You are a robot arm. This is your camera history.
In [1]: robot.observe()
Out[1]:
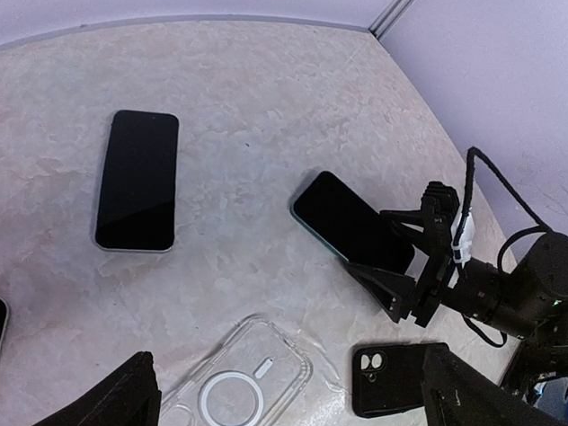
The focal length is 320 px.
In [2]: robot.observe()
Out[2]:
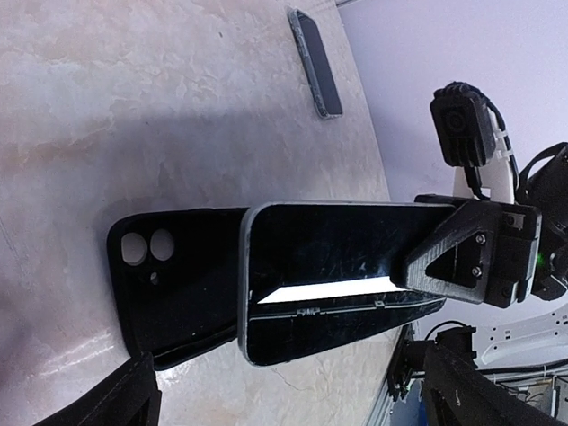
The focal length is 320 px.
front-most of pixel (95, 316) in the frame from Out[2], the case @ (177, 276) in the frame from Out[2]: pixel (95, 316) in the frame from Out[2]
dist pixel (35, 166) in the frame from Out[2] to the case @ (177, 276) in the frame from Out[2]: 3.6 inches
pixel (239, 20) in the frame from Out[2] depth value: 10.0 inches
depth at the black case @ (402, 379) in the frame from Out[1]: 11.9 inches
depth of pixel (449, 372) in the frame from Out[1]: 2.9 inches
